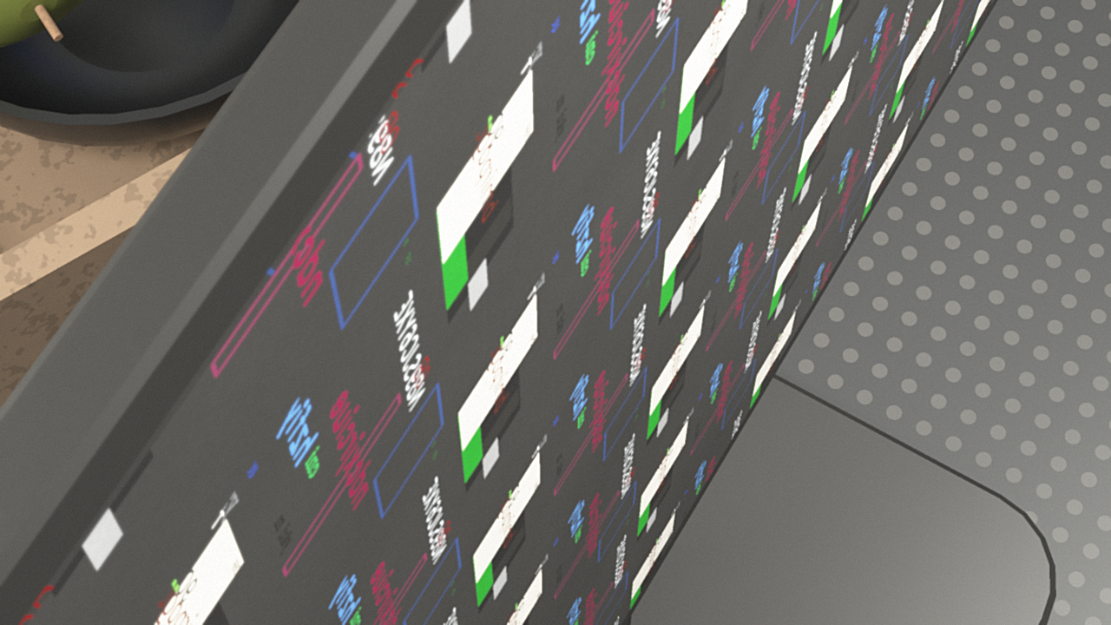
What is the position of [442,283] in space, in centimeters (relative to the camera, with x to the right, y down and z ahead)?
(-1.1, -0.3, 23.3)

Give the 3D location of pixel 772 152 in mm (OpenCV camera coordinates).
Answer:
(34, -25, 374)

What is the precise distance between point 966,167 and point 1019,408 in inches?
2.89

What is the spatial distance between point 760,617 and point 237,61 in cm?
21.7

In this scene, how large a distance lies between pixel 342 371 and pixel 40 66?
18.73 inches

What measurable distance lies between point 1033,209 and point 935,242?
0.03 metres

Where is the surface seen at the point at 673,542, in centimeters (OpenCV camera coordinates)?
(2.5, 5.0, 50.8)

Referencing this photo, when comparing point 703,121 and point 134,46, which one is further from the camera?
point 134,46

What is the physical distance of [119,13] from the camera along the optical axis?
678 millimetres

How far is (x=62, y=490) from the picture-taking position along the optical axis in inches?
6.70

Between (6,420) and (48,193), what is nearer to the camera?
(6,420)

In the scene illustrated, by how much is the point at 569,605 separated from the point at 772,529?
0.673ft

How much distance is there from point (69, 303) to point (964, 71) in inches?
10.39

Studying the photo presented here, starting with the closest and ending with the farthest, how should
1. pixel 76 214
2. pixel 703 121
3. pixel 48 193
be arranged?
pixel 703 121 → pixel 76 214 → pixel 48 193

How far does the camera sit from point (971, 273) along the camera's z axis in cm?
65.2

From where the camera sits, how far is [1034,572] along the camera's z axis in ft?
1.99

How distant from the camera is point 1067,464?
62.9 centimetres

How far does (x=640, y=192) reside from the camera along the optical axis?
298mm

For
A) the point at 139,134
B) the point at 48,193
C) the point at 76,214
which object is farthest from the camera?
the point at 48,193

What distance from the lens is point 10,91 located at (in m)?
0.66

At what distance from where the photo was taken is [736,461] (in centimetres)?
61.9

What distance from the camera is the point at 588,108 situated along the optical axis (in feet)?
0.83

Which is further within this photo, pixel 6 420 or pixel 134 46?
pixel 134 46
